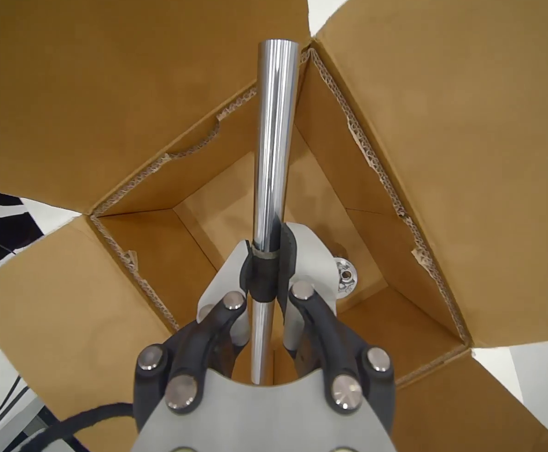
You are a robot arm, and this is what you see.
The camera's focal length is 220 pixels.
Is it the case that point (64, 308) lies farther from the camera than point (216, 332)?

yes

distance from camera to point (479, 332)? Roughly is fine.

about 0.19 metres

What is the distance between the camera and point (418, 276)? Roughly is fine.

about 0.22 metres

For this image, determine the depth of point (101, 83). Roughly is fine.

about 0.11 metres

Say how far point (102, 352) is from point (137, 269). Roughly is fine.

about 0.07 metres

